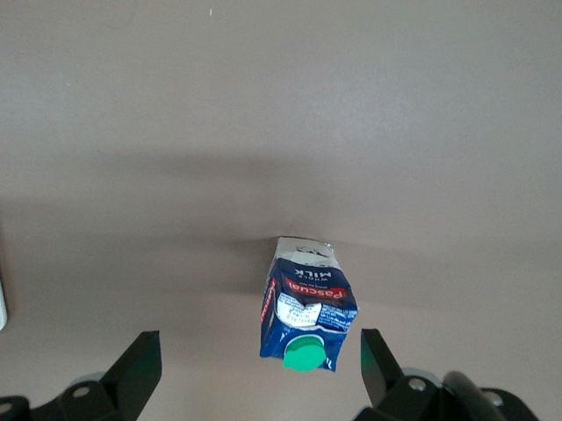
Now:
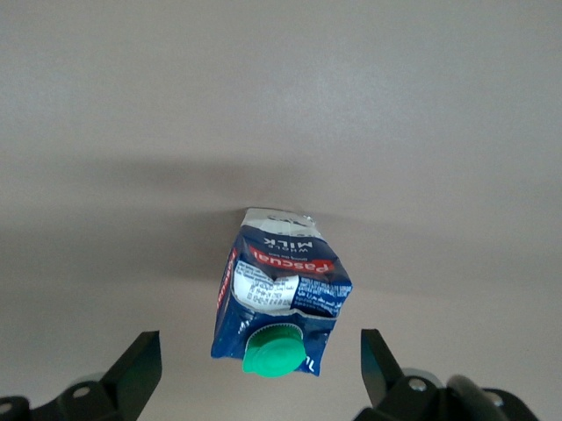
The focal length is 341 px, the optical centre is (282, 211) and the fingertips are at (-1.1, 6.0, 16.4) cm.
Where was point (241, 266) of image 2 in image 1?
[283, 296]
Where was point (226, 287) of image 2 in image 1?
[269, 306]
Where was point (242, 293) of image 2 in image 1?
[283, 315]
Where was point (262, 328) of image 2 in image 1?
[296, 338]
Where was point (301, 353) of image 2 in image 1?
[322, 355]
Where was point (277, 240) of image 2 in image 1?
[305, 271]
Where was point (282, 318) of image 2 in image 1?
[309, 332]
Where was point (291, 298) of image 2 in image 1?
[316, 318]
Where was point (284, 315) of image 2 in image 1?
[311, 329]
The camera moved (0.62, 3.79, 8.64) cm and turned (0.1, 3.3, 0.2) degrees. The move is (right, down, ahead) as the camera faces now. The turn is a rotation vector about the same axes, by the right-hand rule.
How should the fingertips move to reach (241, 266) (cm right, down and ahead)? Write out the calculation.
In image 1: (283, 296)
Lens distortion: small
Without the rotation = (283, 296) rotated by (-0.1, -3.3, -0.2) degrees = (264, 297)
Parallax in y = 297 − 266 = 31 px
Pixels from centre = 297 − 211 = 86 px
Depth = (focal length × move down − pixels from centre × move ahead) ÷ parallax = (341 × 3.79 − 86 × 8.64) ÷ 31 = (1292.39 − 743.04) ÷ 31 = 549.35 ÷ 31 = 17.7 cm
Right of the camera = (x − centre x) × depth ÷ focal length = (241 − 282) × 17.7 ÷ 341 = -2.1 cm
Down from the camera = (y − centre y) × depth ÷ focal length = (266 − 211) × 17.7 ÷ 341 = 2.9 cm
From the fingertips = (right, down, depth) − fingertips = (-2.1, 2.9, 17.7) − (-1.1, 6.0, 16.4) = (-1.0, -3.1, 1.3) cm
Between the fingers? no
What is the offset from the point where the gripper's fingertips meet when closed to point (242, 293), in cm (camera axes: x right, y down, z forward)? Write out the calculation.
In image 1: (283, 315)
Lens distortion: small
Without the rotation = (283, 315) rotated by (-0.1, -3.3, -0.2) degrees = (264, 316)
Parallax in y = 316 − 293 = 23 px
Pixels from centre = 316 − 211 = 105 px
Depth = (focal length × move down − pixels from centre × move ahead) ÷ parallax = (341 × 3.79 − 105 × 8.64) ÷ 23 = (1292.39 − 907.2) ÷ 23 = 385.19 ÷ 23 = 16.7 cm
Right of the camera = (x − centre x) × depth ÷ focal length = (242 − 282) × 16.7 ÷ 341 = -2.0 cm
Down from the camera = (y − centre y) × depth ÷ focal length = (293 − 211) × 16.7 ÷ 341 = 4.0 cm
From the fingertips = (right, down, depth) − fingertips = (-2.0, 4.0, 16.7) − (-1.1, 6.0, 16.4) = (-0.9, -2.0, 0.3) cm
Between the fingers? no
